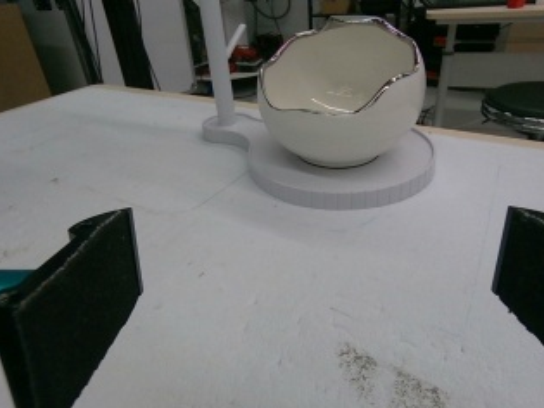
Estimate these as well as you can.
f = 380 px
Teleop here, how wide is the bowl @ column 344, row 78 so I can set the jaws, in inches? Answer in JSON.
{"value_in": 5.0}
